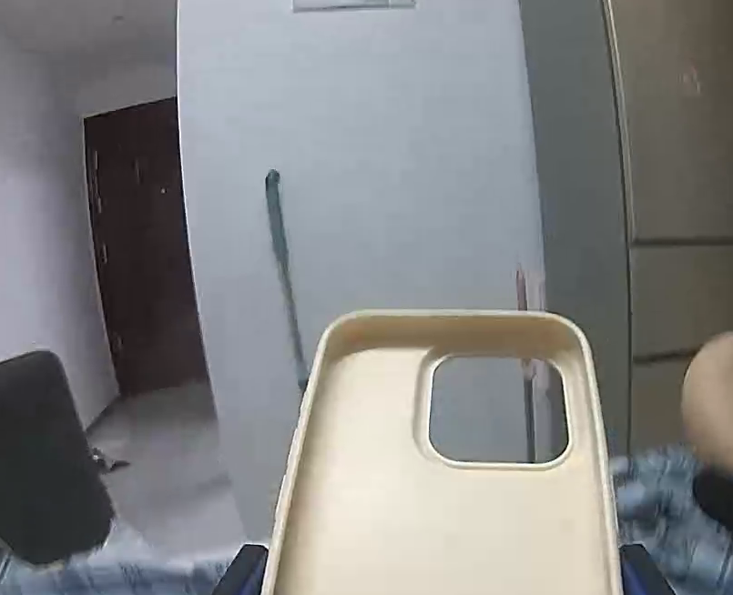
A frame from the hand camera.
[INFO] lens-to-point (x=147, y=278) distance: 3.94 metres
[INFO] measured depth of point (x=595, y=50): 1.08 metres
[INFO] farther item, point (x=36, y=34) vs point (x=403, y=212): point (x=36, y=34)
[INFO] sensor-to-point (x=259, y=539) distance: 1.53 metres
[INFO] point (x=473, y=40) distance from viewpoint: 1.45 metres
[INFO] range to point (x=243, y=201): 1.44 metres
